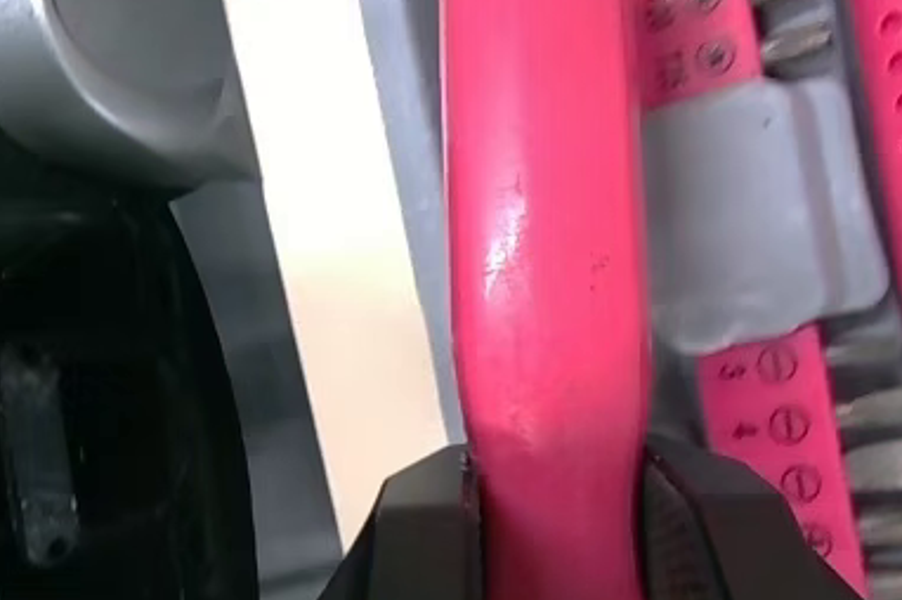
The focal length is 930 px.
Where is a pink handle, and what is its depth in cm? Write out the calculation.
Position in the image: (539, 95)
Opposite edges: (452, 262), (643, 253)
Size in pixels = √((643 - 452)² + (262 - 253)²) = 191 px
Physical size ≈ 1.8 cm
Depth = focal length × physical size / size in pixels = 930 × 1.8 / 191 = 8.8 cm
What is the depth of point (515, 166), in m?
0.087
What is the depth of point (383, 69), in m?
0.131
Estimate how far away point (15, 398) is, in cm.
22.5
